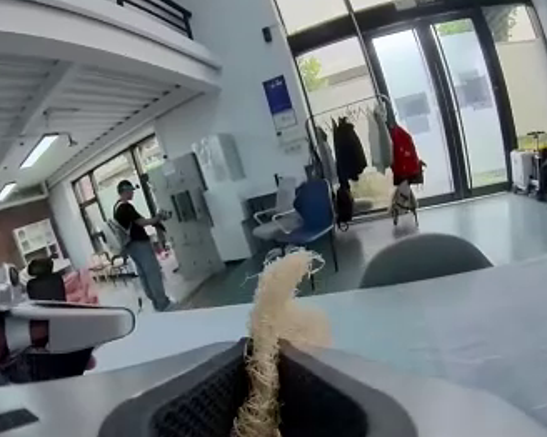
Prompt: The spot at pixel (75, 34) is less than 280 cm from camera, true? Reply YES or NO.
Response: YES.

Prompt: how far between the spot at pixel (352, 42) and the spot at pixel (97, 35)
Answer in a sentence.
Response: The distance separating the spot at pixel (352, 42) and the spot at pixel (97, 35) is roughly 300 cm.

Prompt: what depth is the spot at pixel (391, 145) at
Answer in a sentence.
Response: The camera depth at the spot at pixel (391, 145) is 261 cm.

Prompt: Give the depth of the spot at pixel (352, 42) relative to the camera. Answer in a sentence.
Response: In this image, the depth of the spot at pixel (352, 42) is roughly 291 cm.

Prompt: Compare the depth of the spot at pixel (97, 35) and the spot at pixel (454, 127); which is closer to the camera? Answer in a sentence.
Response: Weighing the spot at pixel (97, 35) against the spot at pixel (454, 127) for camera distance, the nearer is the spot at pixel (97, 35).

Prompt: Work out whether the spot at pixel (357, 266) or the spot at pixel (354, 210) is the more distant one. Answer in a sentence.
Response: Of the spot at pixel (357, 266) and the spot at pixel (354, 210), the one with the larger depth is the spot at pixel (354, 210).

